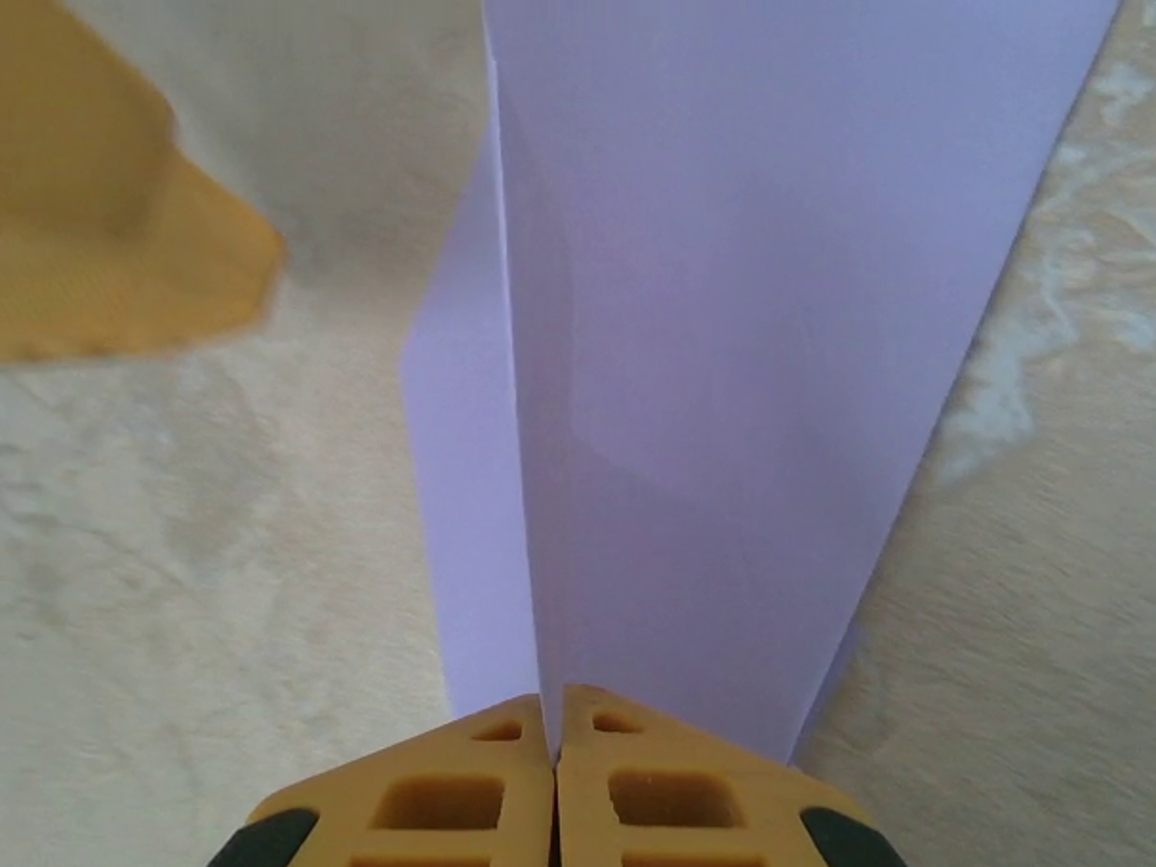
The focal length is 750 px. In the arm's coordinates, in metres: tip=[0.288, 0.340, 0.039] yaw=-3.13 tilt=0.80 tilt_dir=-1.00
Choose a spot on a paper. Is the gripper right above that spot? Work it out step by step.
Paper: at (760, 201)
Where the gripper would land: (630, 702)
Gap right in the picture: about 0.023 m
Gap up in the picture: about 0.075 m
Picture right, in the arm's axes = (cos(yaw), sin(yaw)) = (cos(-3.13), sin(-3.13)) = (-1.000, -0.012)
Picture up, in the arm's axes = (-sin(yaw), cos(yaw)) = (0.012, -1.000)
Move = gap right * picture right + gap up * picture up = 0.023 * (-1.000, -0.012) + 0.075 * (0.012, -1.000) = (-0.022, -0.075) m
Goal = tip + move = (0.288, 0.340) + (-0.022, -0.075) = (0.266, 0.265) m
Length of the move = sqrt((-0.022)^2 + (-0.075)^2) = 0.078 m
Lined up (within 0.02 m)? 0.078 >= 0.02, so no
